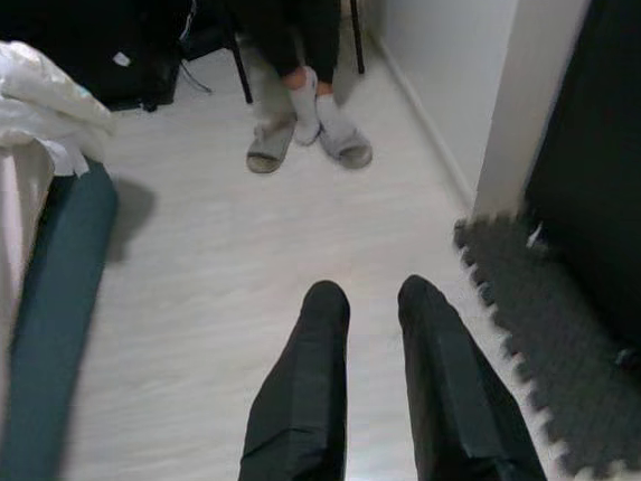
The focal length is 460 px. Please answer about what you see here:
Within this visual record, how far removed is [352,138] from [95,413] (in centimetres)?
88.2

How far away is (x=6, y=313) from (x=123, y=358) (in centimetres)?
27.2

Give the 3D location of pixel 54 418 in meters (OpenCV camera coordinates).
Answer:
(-0.477, 0.320, 0.835)

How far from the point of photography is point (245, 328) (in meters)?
0.945

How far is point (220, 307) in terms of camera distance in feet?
3.245

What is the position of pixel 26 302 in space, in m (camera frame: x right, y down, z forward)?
(-0.493, 0.104, 0.784)

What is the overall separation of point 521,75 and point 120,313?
3.066ft

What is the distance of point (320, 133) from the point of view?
1.337 m

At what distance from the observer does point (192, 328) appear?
965mm

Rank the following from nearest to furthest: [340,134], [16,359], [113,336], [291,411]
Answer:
[291,411], [16,359], [113,336], [340,134]

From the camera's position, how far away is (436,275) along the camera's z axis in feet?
3.198

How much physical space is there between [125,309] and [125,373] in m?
0.160

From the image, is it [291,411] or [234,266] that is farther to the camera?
[234,266]

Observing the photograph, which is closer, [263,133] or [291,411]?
[291,411]

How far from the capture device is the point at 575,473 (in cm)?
69.2

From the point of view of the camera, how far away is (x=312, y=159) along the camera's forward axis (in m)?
1.288

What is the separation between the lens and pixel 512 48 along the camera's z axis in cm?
75.0

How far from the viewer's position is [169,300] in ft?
3.355

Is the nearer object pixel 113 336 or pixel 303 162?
pixel 113 336

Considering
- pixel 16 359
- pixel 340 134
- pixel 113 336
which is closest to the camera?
pixel 16 359

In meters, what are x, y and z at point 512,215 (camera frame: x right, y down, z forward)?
(0.444, -0.058, 1.038)

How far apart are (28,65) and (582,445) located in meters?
1.094

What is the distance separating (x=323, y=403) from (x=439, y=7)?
110.8 cm
